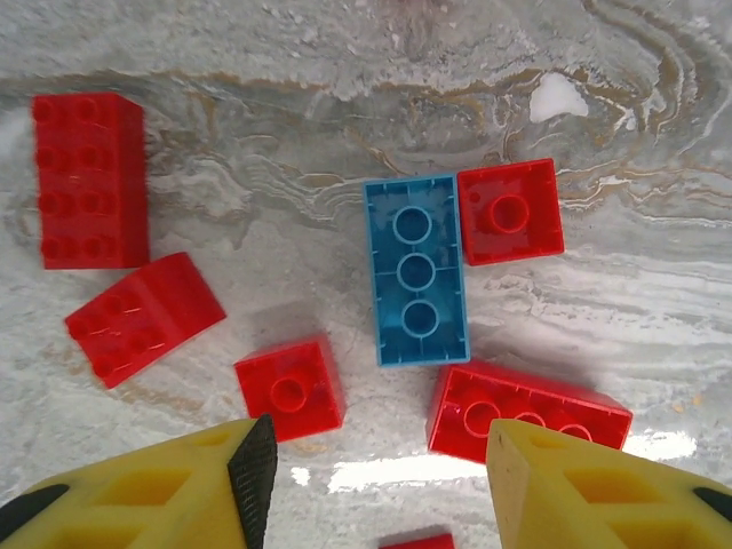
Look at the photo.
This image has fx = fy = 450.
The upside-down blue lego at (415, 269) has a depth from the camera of 6 inches.
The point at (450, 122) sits 7 inches from the camera.
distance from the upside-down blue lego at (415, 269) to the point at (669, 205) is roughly 4 inches
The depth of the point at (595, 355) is 7 inches.
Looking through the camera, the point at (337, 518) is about 7 inches away.
